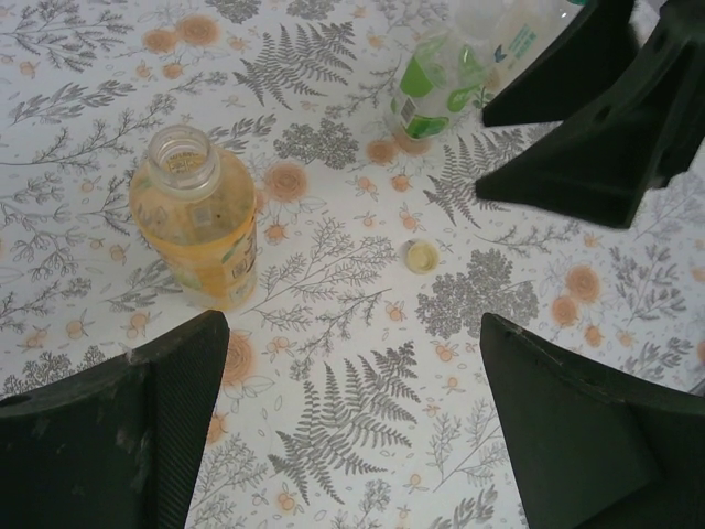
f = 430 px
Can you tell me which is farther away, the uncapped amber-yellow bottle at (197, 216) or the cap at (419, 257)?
Given the uncapped amber-yellow bottle at (197, 216) and the cap at (419, 257), the farther one from the lens is the cap.
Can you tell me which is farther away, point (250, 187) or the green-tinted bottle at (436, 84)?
Given point (250, 187) and the green-tinted bottle at (436, 84), the farther one from the lens is the green-tinted bottle at (436, 84).
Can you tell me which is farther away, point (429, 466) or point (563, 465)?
Given point (429, 466) and point (563, 465), the farther one from the lens is point (429, 466).
